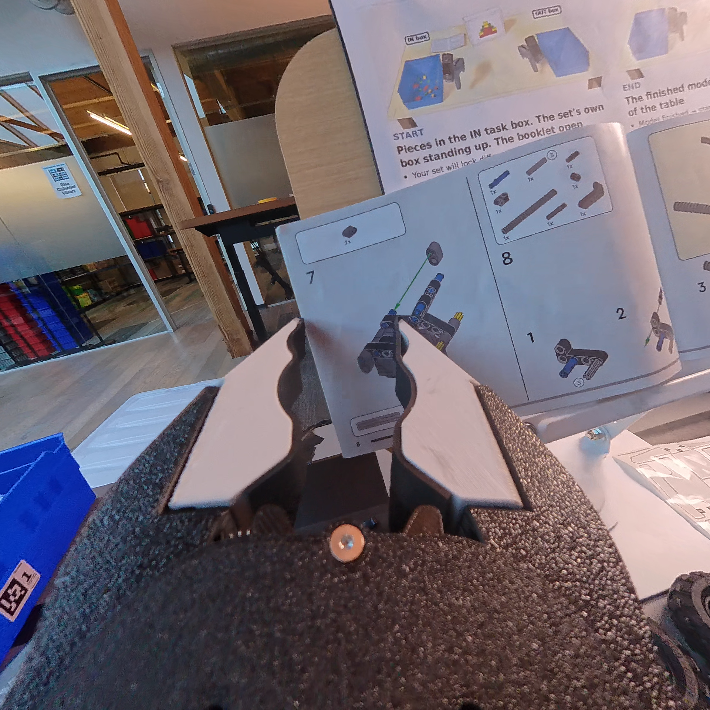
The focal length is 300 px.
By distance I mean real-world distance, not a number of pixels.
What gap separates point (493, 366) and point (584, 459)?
24.1cm

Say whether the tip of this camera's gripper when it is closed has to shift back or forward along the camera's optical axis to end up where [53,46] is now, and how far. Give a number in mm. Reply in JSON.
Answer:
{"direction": "forward", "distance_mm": 2262}

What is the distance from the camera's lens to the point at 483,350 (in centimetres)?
14.8

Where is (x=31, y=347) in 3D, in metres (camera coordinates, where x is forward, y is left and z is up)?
(3.655, 3.963, 0.088)

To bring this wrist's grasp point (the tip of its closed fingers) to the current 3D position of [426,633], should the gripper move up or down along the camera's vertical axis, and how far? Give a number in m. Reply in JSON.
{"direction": "down", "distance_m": 0.054}

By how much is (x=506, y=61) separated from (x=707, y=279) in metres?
0.155

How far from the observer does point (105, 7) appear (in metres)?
1.529

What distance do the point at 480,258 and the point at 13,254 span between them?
4676mm

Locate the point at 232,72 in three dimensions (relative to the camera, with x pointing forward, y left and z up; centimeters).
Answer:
(289.7, 119.2, 274.6)

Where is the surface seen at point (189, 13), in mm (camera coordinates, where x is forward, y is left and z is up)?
(2485, 1381, 2849)

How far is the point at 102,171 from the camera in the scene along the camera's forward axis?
3.322 m

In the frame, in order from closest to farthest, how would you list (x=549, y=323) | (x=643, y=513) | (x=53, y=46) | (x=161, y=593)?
(x=161, y=593), (x=549, y=323), (x=643, y=513), (x=53, y=46)

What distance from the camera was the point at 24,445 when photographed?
0.363 meters

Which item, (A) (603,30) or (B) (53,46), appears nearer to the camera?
(A) (603,30)

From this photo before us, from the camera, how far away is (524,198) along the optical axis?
0.143m

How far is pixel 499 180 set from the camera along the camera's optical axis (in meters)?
0.144

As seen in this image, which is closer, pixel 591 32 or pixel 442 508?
pixel 442 508

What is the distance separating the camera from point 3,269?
3085mm

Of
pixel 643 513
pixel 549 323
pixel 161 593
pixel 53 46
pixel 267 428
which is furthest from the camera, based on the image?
pixel 53 46

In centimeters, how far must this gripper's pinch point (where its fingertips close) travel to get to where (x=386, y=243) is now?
4.4

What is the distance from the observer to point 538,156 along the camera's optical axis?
0.467 feet

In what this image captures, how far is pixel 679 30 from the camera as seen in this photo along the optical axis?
0.164 m

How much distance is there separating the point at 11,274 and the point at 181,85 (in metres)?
2.614

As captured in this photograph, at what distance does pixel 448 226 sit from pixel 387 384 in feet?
0.275

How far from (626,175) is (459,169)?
0.271ft

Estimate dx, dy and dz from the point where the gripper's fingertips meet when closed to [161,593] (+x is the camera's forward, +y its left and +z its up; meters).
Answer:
(-0.107, 0.030, -0.051)

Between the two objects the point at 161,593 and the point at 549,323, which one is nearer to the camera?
the point at 161,593
